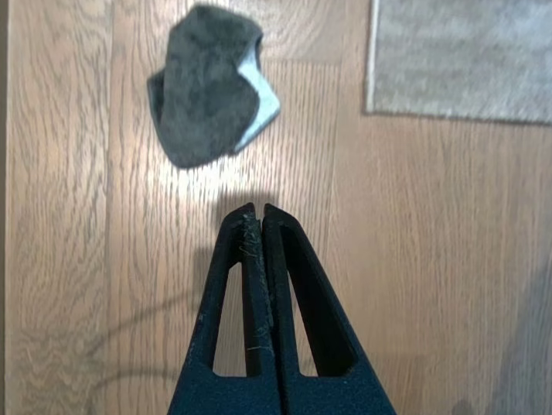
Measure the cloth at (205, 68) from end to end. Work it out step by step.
Actual size ≈ 15.3 cm
Edge pixels: (190, 8), (227, 155)
Apparent size = √((227 − 190)² + (155 − 8)²) = 152 px
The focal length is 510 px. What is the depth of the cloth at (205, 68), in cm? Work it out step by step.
Distance = focal length × actual size / apparent size = 510 × 15.3 / 152 = 51.3 cm
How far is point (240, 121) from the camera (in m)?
0.543
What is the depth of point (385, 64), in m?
0.552
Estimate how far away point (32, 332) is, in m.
0.597
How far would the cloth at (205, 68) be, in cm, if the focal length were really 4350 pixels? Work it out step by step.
Distance = focal length × actual size / apparent size = 4350 × 15.3 / 152 = 437.9 cm
